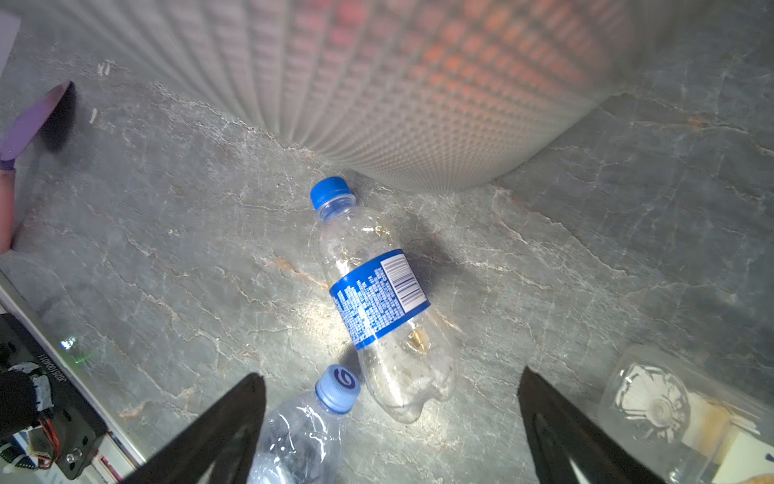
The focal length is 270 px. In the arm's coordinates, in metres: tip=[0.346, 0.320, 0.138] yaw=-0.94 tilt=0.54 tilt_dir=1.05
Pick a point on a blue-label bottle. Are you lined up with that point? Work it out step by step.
Blue-label bottle: at (379, 299)
Going straight down, the gripper lands at: (416, 324)
Gap right in the picture ≈ -0.022 m
Gap up in the picture ≈ 0.015 m
Picture right, in the arm's axes = (cos(yaw), sin(yaw)) = (cos(-0.94), sin(-0.94)) = (0.590, -0.808)
Picture up, in the arm's axes = (-sin(yaw), cos(yaw)) = (0.808, 0.590)
Move = gap right × picture right + gap up × picture up = -0.022 × (0.590, -0.808) + 0.015 × (0.808, 0.590) = (-0.001, 0.027) m
Goal = tip + move = (0.346, 0.320) + (-0.001, 0.027) = (0.345, 0.347) m
Distance to move = √((-0.001)² + 0.027²) = 0.027 m
Lined up (within 0.02 m)? 0.027 ≥ 0.02, so no
